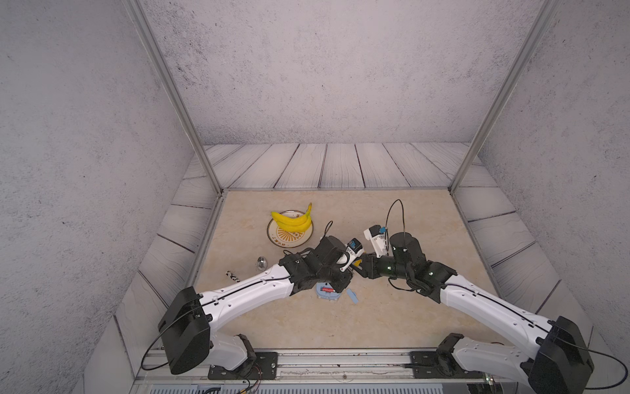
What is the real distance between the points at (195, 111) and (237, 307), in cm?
82.0
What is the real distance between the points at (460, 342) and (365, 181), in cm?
78.4
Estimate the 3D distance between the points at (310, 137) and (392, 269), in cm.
65.7
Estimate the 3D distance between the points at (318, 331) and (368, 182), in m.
0.729
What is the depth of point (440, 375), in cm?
72.3
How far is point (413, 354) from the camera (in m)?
0.761
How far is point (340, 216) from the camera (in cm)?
113.0
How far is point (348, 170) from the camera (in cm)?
119.5
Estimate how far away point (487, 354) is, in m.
0.551
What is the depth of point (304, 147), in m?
1.092
